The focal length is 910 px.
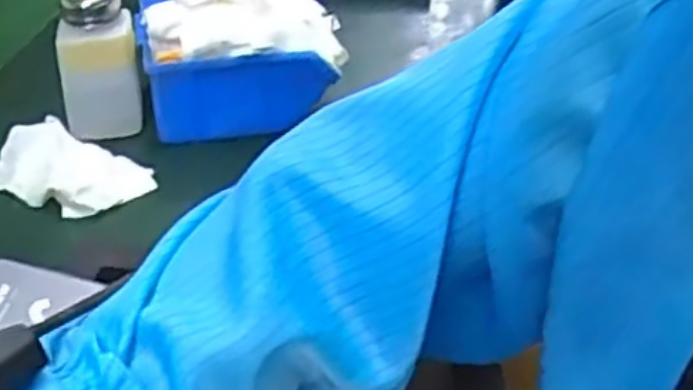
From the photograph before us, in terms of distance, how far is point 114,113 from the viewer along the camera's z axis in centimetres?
59.8

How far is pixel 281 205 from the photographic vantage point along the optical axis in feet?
1.067

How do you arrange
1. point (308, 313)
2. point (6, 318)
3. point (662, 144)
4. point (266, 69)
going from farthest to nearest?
point (266, 69)
point (6, 318)
point (308, 313)
point (662, 144)

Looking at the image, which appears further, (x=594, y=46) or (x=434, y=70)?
(x=434, y=70)

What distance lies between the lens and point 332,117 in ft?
1.120

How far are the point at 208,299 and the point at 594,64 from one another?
14.5 centimetres

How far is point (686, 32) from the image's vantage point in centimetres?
26.5

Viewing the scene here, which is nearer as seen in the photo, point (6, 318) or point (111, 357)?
point (111, 357)

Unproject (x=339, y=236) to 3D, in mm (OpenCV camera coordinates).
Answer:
(-3, 15, 324)

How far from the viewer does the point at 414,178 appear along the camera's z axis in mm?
317

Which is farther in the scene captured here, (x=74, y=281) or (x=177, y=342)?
(x=74, y=281)

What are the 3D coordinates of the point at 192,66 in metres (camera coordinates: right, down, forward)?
(-0.100, -0.084, 0.583)

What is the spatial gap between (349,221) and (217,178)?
0.278m

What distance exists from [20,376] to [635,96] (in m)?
0.204

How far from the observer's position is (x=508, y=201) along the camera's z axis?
31.5 cm

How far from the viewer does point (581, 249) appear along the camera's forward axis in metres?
0.314

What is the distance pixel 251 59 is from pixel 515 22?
289mm

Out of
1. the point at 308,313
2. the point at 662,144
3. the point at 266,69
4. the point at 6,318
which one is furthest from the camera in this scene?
the point at 266,69

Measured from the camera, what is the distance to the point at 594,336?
0.323 meters

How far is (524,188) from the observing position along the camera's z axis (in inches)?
12.24

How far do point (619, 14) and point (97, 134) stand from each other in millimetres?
414

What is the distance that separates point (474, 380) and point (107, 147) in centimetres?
31.9

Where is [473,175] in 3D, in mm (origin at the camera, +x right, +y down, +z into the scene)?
(42, -7, 315)
